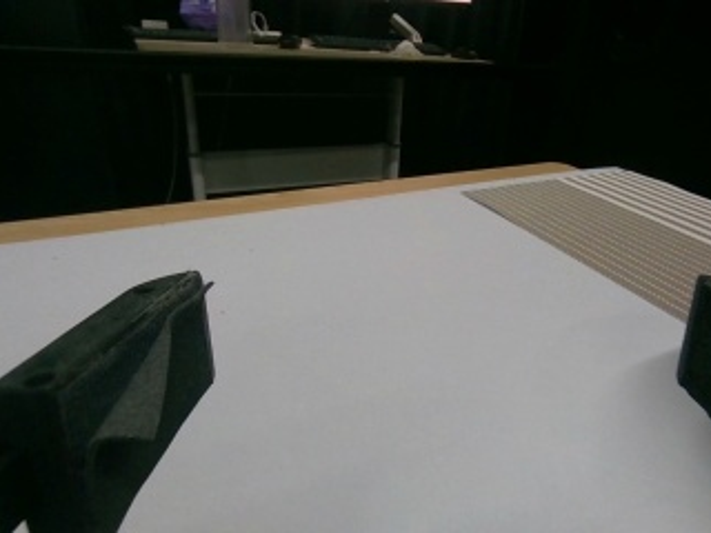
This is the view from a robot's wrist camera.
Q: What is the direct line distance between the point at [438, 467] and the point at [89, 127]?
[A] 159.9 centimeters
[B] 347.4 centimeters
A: A
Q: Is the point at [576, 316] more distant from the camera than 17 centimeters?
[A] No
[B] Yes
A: B
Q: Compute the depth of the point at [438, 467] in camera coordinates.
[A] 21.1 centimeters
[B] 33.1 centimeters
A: A
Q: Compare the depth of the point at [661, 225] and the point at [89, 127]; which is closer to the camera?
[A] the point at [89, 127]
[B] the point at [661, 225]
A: B
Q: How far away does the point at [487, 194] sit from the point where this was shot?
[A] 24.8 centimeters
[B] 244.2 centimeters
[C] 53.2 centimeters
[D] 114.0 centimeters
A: C
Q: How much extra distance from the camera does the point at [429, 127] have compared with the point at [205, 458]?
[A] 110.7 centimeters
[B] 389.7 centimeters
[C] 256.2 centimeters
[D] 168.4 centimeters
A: D
